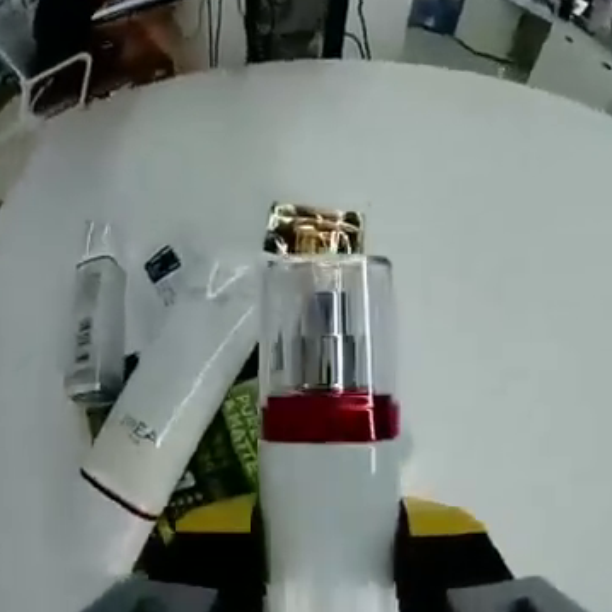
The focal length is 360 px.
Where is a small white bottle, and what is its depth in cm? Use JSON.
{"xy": [94, 377], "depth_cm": 15.0}
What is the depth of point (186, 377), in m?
0.157
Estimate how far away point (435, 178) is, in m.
0.276
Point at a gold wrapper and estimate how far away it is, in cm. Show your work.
Location: (299, 230)
Edge pixels: (268, 228), (362, 228)
Size in pixels = 362 - 268 = 94 px
Physical size: about 6.4 cm
Depth = focal length * physical size / size in pixels = 360 * 6.4 / 94 = 24.5 cm
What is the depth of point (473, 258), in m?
0.242
